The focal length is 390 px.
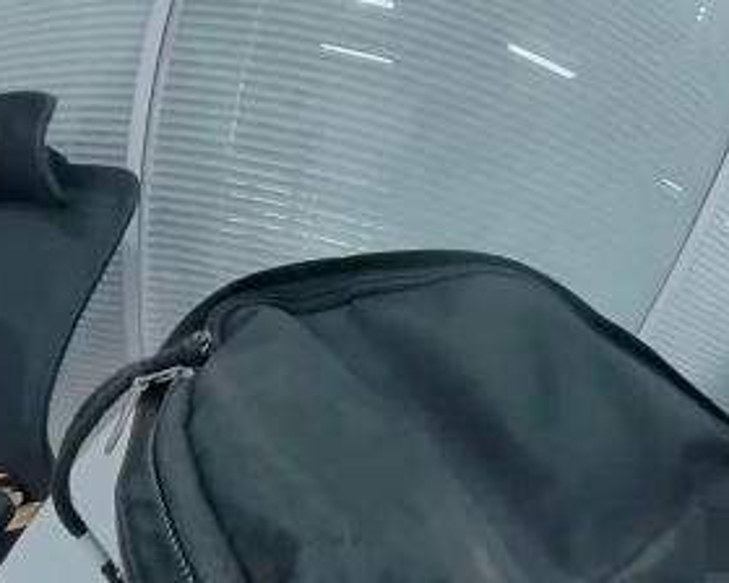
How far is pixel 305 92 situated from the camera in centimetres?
70.8

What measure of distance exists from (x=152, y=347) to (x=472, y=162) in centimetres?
75.1

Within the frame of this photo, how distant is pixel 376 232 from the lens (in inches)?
30.16

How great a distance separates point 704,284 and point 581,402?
85.6 cm

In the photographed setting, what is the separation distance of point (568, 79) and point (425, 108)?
0.260 m

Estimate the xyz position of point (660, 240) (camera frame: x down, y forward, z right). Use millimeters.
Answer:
(-148, 716, 600)

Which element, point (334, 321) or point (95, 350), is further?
point (95, 350)

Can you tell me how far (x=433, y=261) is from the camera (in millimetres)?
217

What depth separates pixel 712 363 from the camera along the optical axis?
768 millimetres

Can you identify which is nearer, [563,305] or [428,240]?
[563,305]

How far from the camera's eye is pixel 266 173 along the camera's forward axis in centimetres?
74.9

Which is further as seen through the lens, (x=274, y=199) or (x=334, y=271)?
(x=274, y=199)

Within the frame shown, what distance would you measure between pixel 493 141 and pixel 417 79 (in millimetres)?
167

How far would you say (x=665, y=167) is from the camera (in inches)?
26.74

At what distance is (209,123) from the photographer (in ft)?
2.390

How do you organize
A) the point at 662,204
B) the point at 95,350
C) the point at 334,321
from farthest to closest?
1. the point at 95,350
2. the point at 662,204
3. the point at 334,321

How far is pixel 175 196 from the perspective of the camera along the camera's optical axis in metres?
0.766

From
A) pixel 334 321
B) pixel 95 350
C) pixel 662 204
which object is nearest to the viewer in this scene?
pixel 334 321

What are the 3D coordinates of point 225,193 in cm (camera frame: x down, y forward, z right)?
(-18.8, 76.3, -25.7)

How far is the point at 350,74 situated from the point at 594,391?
2.245 ft

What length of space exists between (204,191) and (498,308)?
699 millimetres

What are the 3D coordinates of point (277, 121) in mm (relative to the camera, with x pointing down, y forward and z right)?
(-303, 723, -154)

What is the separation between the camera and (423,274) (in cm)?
21.0
